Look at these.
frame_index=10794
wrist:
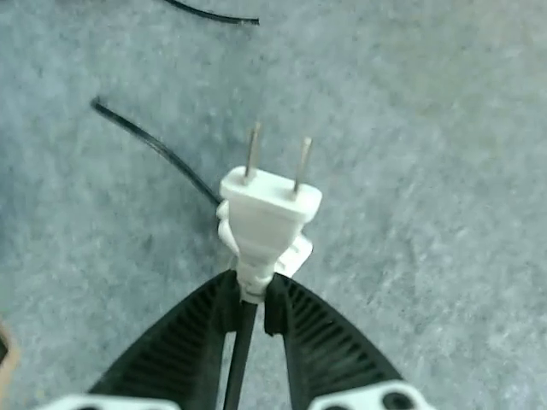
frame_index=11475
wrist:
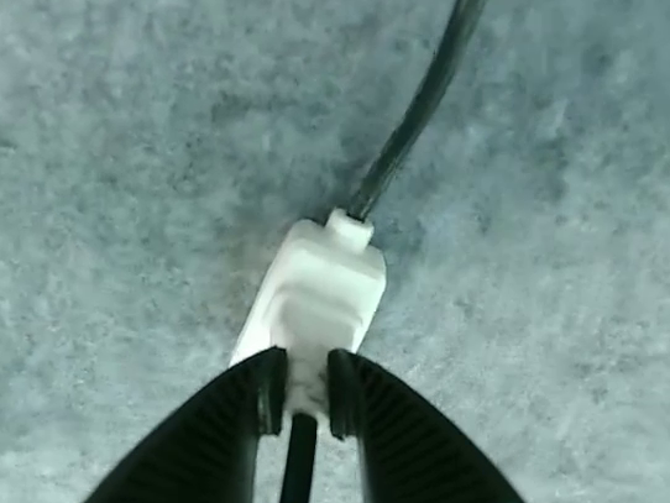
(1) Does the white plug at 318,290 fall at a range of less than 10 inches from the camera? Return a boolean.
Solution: true
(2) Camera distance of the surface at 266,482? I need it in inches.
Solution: 6.8
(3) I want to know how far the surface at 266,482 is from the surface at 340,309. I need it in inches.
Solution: 3.1
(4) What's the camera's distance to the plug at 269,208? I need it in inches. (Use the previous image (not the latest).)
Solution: 4.2
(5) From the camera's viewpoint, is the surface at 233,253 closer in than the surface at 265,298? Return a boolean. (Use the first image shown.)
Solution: false
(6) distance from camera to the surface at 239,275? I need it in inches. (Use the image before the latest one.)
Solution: 4.9
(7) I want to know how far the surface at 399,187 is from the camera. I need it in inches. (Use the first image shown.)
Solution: 9.9
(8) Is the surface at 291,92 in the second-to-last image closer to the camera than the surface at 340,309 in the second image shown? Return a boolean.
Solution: false
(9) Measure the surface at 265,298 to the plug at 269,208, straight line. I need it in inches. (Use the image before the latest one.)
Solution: 1.3
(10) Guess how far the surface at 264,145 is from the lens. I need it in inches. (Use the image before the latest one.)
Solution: 9.6
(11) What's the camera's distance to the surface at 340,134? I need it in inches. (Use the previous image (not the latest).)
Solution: 10.0
